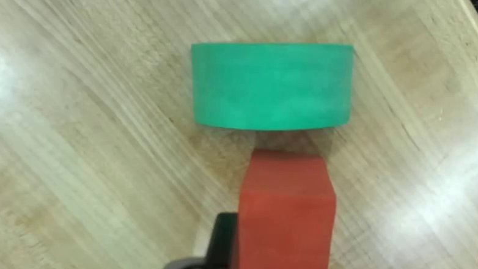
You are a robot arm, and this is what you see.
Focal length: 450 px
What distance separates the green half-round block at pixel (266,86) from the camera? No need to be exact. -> Its depth is about 19 cm.
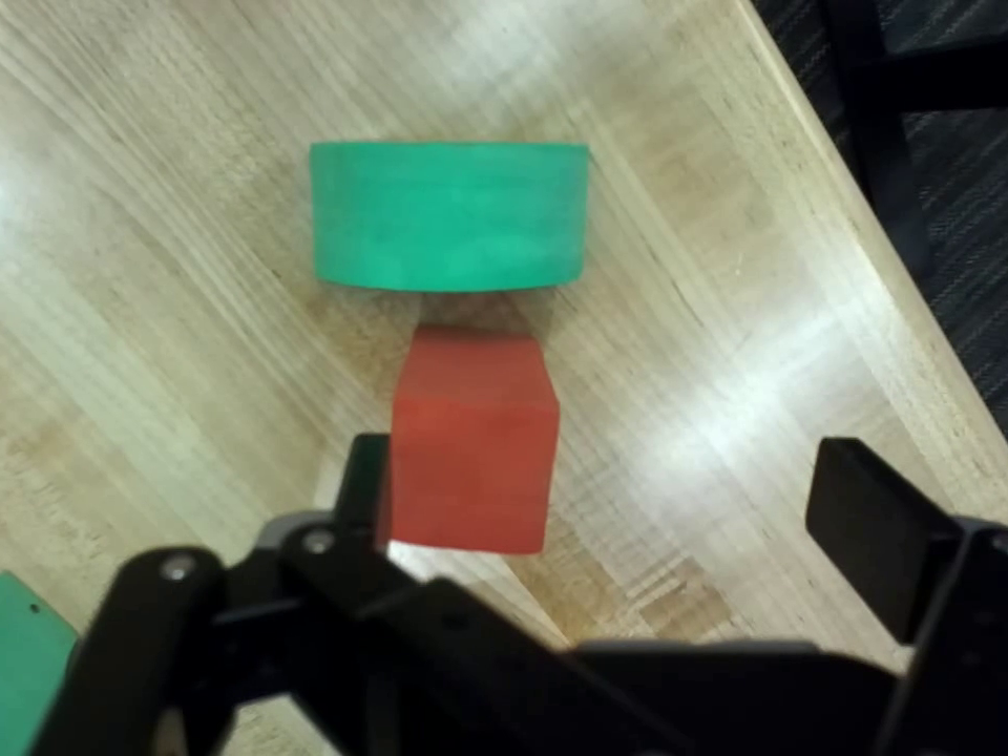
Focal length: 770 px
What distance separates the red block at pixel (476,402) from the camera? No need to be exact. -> Its depth is about 17 cm.
